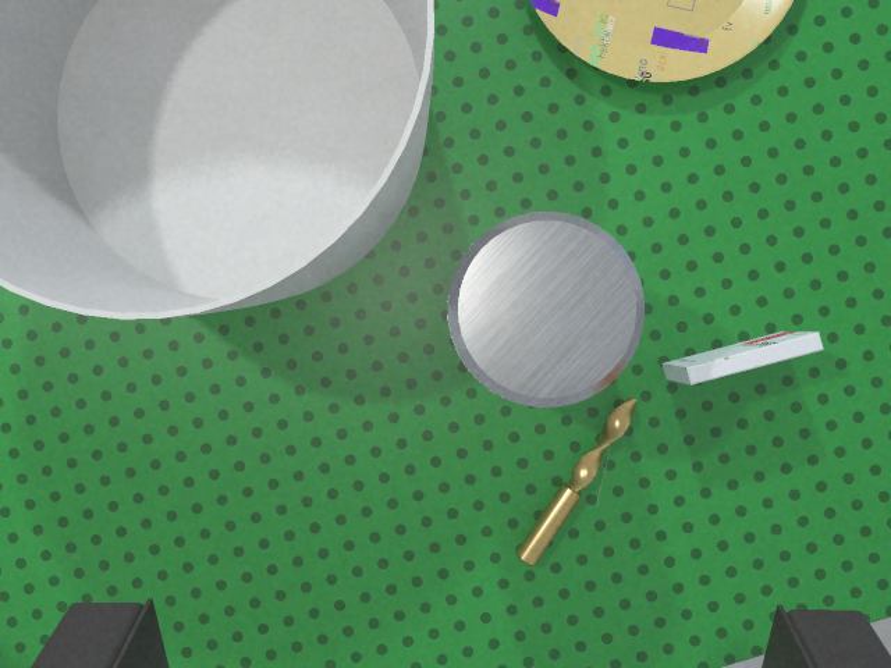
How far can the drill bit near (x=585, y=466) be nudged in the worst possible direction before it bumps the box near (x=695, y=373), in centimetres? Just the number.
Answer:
1.9
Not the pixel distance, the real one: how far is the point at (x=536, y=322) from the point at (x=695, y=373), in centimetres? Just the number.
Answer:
10.5
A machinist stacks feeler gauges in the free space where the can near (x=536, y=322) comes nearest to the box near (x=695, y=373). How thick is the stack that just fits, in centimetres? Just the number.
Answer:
3.8
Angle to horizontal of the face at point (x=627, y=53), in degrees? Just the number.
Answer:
23
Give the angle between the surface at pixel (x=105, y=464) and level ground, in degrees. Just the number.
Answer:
0
